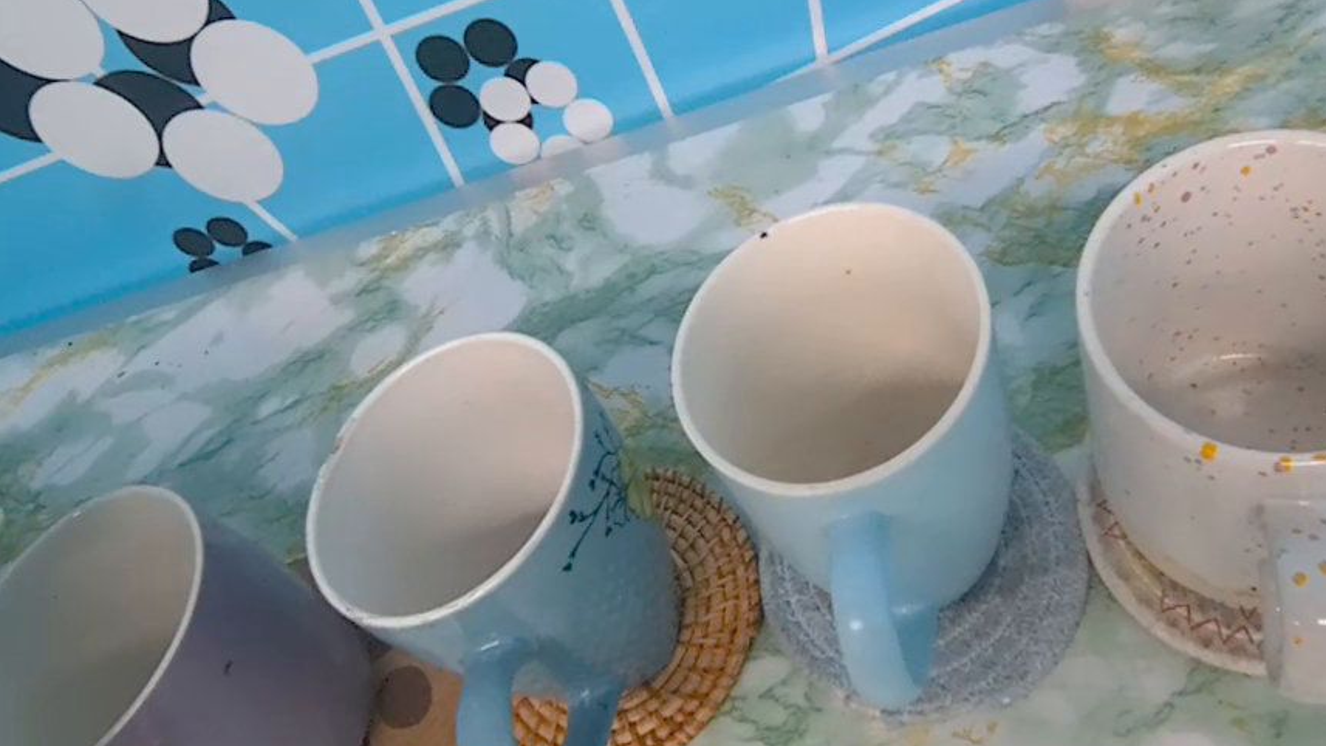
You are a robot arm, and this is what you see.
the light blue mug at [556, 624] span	11.5 centimeters.
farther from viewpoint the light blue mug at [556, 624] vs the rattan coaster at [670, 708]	The rattan coaster.
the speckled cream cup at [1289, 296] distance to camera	30.1 centimeters.
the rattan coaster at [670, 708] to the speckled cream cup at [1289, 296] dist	22.2 centimeters.
